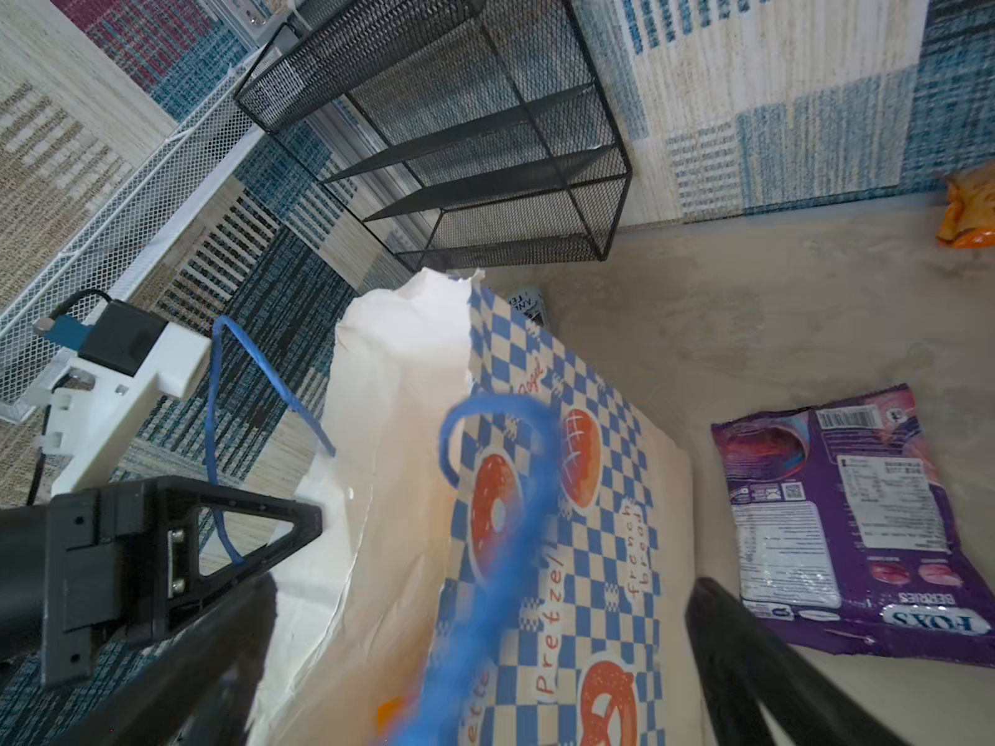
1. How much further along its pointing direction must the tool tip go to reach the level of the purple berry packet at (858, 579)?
Around 120 mm
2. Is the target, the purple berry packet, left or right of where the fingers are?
Right
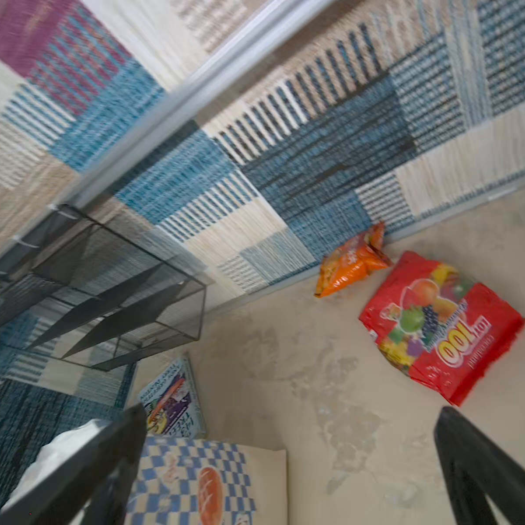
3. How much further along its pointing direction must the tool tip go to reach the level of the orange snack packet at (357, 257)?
Around 382 mm
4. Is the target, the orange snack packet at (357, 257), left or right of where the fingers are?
Right
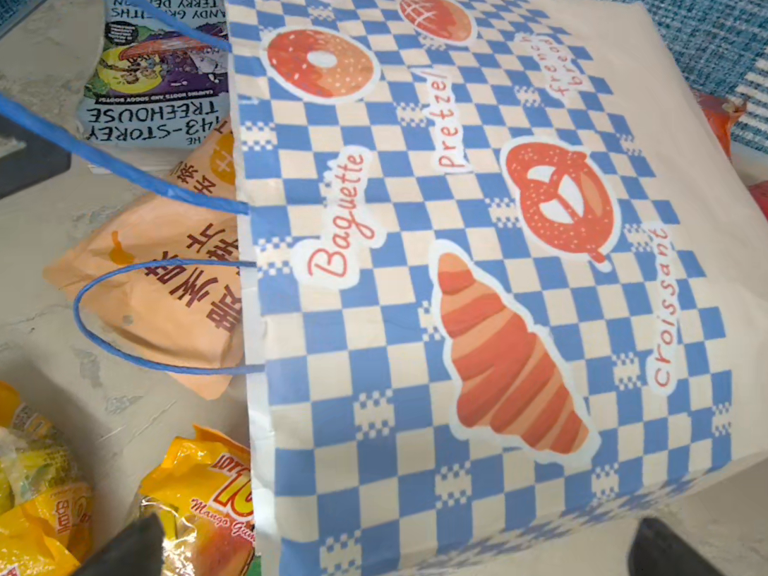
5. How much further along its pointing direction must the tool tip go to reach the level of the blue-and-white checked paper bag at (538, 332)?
Around 82 mm
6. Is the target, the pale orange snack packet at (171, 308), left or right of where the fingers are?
Left
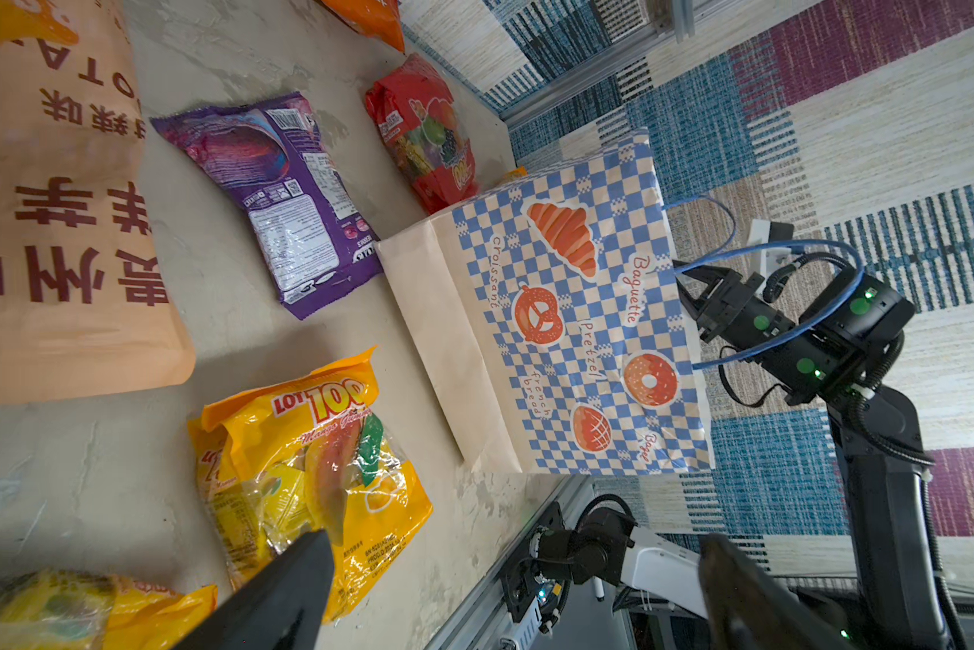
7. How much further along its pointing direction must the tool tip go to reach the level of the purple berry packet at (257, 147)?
Around 277 mm
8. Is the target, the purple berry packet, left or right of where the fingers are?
Left
